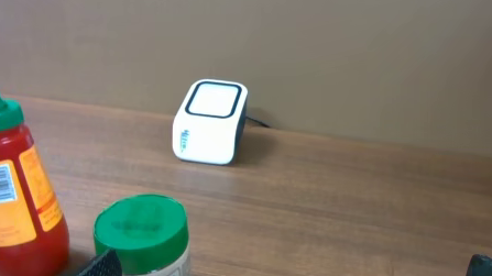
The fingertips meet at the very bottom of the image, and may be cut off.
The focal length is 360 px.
Relative to the gripper, the bottle at [21, 230] is on the left.
The lateral offset of the jar at [140, 229] from the gripper fingertips is 10.9 centimetres left.
The camera sees the bottle at [21, 230] at a depth of 27.3 centimetres.
